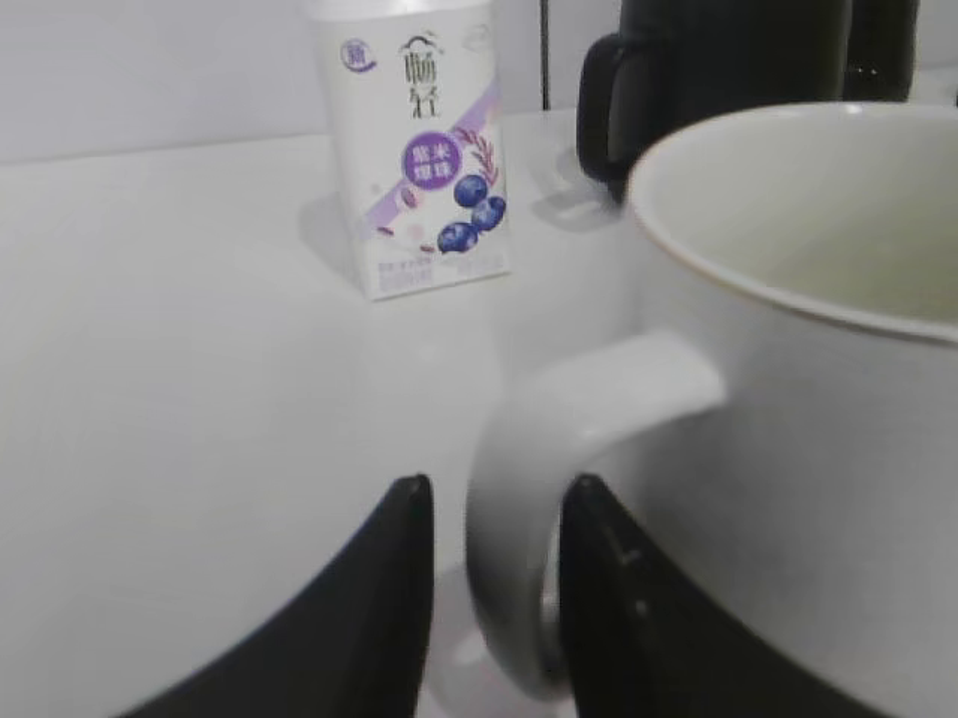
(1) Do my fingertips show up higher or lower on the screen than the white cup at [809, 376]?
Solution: Lower.
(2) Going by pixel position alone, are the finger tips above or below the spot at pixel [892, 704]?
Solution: Above.
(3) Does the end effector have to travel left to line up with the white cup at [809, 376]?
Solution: Nope.
